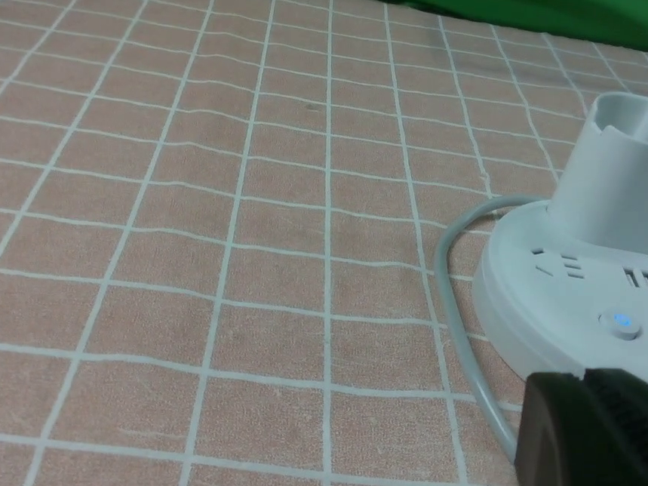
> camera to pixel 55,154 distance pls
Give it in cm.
39.0 cm
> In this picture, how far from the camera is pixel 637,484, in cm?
8.7 cm
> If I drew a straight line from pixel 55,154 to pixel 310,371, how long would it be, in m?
0.208 m
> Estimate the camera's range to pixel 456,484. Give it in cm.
25.6 cm
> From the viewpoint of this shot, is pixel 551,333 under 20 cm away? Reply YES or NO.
NO
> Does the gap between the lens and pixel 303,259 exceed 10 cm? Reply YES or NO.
YES
